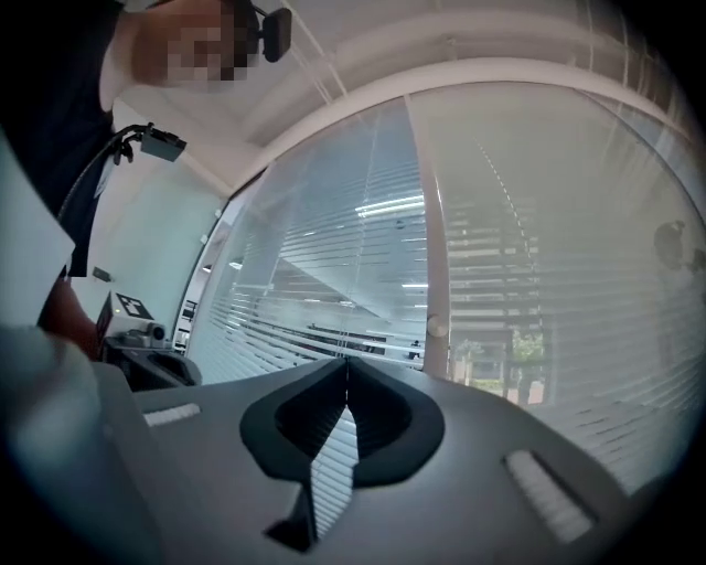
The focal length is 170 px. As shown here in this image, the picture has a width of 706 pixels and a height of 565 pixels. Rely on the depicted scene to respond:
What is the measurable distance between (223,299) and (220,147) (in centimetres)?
214.2

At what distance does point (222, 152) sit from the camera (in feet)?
4.759

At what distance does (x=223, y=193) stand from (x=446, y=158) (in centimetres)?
209.4

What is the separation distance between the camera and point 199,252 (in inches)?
50.67

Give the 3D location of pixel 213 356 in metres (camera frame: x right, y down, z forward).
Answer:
(-0.547, 0.320, 0.523)

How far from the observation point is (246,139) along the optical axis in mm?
1696

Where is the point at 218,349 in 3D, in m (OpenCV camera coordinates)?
(-0.507, 0.280, 0.522)

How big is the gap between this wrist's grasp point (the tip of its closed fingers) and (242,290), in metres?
0.620

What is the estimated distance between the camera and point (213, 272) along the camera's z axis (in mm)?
768

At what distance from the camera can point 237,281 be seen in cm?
61.3

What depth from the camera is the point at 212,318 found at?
0.626 metres

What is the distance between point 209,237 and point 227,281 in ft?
3.882

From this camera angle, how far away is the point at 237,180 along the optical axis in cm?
163.6

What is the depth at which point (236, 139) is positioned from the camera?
1.578 metres

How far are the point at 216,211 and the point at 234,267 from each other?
1.314 m

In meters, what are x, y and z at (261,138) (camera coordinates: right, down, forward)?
(-1.205, -1.919, 1.742)

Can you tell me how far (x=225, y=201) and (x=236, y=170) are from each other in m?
0.506

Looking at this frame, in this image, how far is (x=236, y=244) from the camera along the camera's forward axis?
77.8cm

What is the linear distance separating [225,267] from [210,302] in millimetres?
195
